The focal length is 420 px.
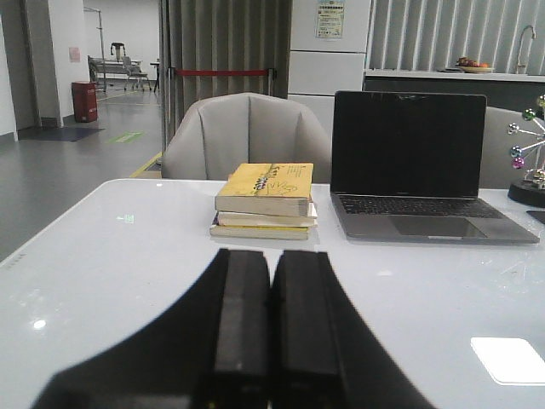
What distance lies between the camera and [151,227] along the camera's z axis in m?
0.680

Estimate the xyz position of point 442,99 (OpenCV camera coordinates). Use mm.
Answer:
(331, -169, 823)

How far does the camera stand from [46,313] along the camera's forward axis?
45.0 cm

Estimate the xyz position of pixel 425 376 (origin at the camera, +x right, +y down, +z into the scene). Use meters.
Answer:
(0.137, 0.172, 0.380)

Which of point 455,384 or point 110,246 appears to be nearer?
point 455,384

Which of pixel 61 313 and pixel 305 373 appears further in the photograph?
pixel 61 313

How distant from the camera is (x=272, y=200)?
0.637 meters

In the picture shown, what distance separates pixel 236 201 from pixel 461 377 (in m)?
0.379

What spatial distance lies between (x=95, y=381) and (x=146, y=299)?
17.67 inches

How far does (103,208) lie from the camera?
748mm

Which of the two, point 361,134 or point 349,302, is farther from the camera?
point 361,134

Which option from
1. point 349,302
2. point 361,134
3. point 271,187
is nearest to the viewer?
point 349,302

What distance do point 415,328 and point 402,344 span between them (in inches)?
1.38

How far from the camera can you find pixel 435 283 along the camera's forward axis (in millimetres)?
537

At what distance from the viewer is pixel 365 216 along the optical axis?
0.725 m

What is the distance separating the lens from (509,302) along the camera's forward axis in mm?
499

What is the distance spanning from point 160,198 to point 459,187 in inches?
23.51

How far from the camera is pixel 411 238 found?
65.5 cm

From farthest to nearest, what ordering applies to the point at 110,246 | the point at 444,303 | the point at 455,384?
1. the point at 110,246
2. the point at 444,303
3. the point at 455,384

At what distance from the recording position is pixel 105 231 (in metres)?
0.656

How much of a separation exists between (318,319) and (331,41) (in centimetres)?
329.0

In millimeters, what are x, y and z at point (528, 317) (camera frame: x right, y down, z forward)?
(286, 148, 472)

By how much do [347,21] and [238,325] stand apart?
330.4 centimetres
